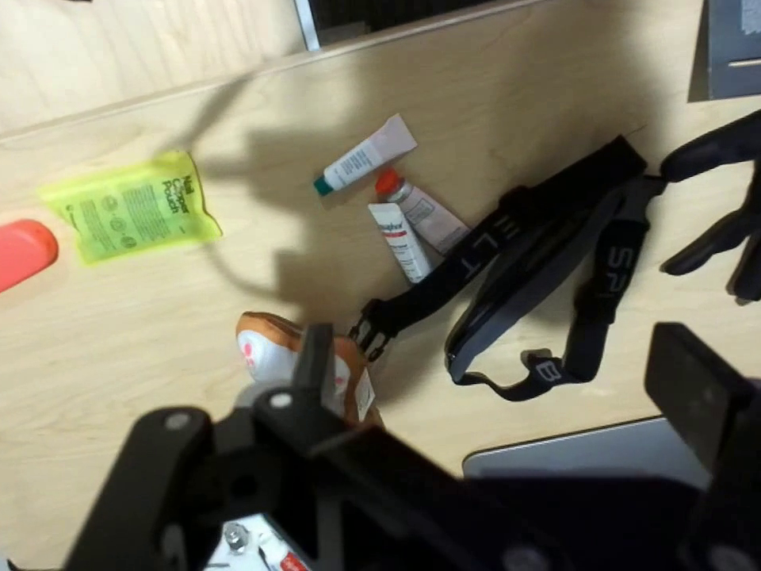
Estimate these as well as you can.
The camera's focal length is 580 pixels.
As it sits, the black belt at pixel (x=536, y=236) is 3.0 cm tall.
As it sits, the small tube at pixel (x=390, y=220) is 1.9 cm tall.
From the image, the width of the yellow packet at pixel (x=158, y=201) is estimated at 5.5 cm.
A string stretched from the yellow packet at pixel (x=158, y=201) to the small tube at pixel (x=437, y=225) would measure 18.1 cm.
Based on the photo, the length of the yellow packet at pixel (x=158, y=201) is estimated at 8.9 cm.
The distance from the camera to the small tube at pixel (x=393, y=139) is 36.3 cm.
